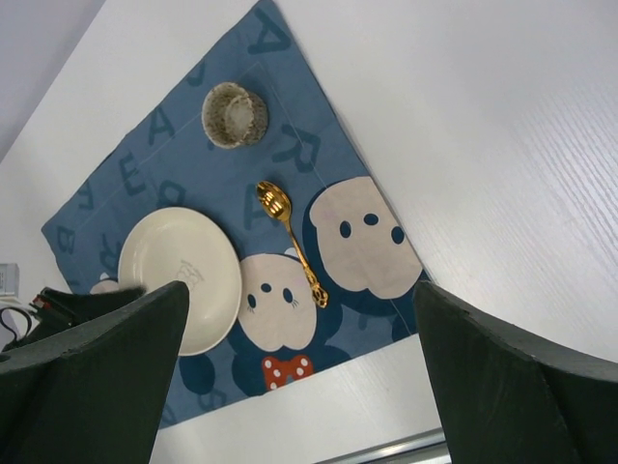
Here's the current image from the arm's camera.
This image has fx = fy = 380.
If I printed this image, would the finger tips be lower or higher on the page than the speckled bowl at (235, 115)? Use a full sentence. In the image, the finger tips appear lower than the speckled bowl at (235, 115).
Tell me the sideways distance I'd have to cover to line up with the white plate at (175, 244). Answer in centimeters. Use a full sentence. Measured sideways from the fingers, the position of the white plate is 18.7 centimetres to the left.
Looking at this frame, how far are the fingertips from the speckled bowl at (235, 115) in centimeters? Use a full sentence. From the end effector fingertips to the speckled bowl it is 36.2 centimetres.
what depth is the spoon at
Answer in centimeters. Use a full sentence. Along the camera's viewing axis, the spoon is 43.8 centimetres out.
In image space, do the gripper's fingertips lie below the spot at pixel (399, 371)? No.
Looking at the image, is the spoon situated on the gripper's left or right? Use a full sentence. With respect to the fingers, the spoon is located on the left.
